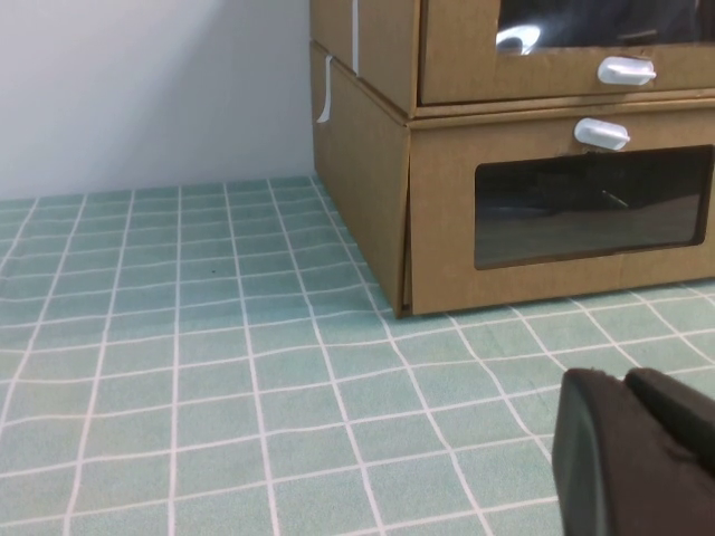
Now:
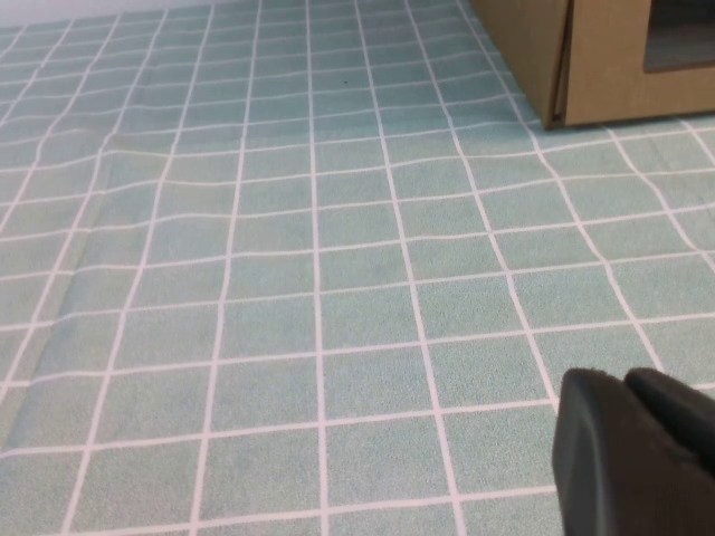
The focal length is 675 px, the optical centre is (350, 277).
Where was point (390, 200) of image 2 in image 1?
[252, 392]
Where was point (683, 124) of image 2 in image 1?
[514, 312]
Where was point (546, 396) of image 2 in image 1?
out of view
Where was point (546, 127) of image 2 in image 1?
[397, 316]
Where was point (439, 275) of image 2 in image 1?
[297, 471]
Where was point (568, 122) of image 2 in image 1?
[415, 312]
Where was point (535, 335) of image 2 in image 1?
[388, 532]
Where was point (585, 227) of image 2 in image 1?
[433, 414]
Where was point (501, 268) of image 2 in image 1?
[356, 461]
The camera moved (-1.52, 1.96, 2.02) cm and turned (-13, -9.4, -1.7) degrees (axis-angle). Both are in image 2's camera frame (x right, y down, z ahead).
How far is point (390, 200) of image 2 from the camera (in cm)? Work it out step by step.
Match in image 1: (252, 392)
Lens distortion: small
Corrected for the turn = (252, 392) rotated by (13, 9.4, 1.7) degrees = (363, 236)
Shift in y = 236 - 200 = 36 px
Pixels from centre = 236 - 277 = -41 px
Depth = (focal length * move down - pixels from centre * move ahead) / shift = (675 * 1.96 - (-41) * 2.02) / 36 = (1323 - (-82.82)) / 36 = 1405.82 / 36 = 39.1 cm
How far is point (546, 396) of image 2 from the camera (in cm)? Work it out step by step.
Match in image 1: out of view, so can't triangulate
Depth by eye ~ 27.4 cm
